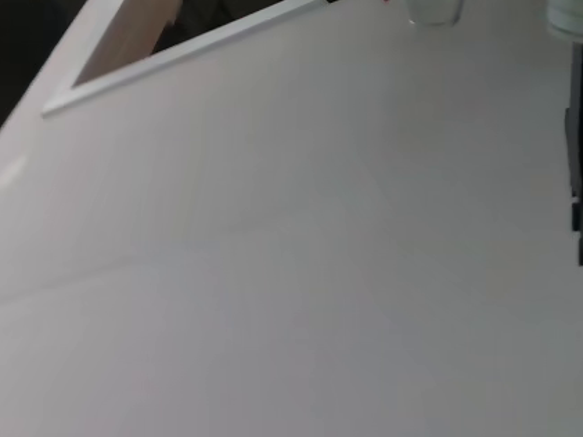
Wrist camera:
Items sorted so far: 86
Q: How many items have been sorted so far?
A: 86 items have been sorted so far.
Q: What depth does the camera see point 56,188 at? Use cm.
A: 138.4 centimetres
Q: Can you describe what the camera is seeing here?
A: Most of the view is a plain, pale surface in dim light, with a soft change in shade running across it. A white-edged frame around a darker area shows at the upper left. Parts of a few objects peek in along the top and right edges, including what look like pale, cup-like containers and something dark.
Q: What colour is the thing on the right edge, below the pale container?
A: It is dark, close to black.
